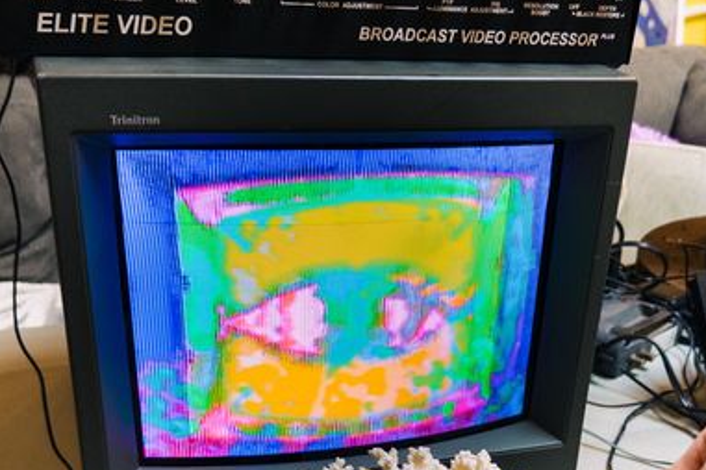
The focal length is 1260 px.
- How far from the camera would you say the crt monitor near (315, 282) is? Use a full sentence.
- From the lens, the crt monitor near (315, 282) is about 73.8 cm away.
